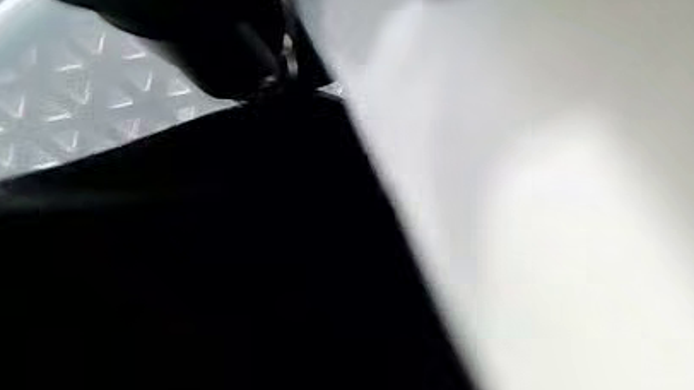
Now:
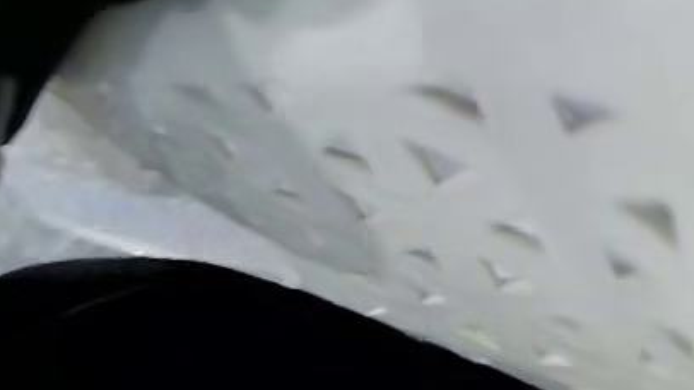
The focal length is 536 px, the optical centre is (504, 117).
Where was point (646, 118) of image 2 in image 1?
out of view
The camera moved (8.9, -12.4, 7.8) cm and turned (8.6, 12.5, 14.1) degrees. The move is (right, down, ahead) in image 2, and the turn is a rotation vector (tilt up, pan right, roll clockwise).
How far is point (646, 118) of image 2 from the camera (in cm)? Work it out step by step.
In image 1: out of view, so can't triangulate
Estimated depth ~ 9.6 cm
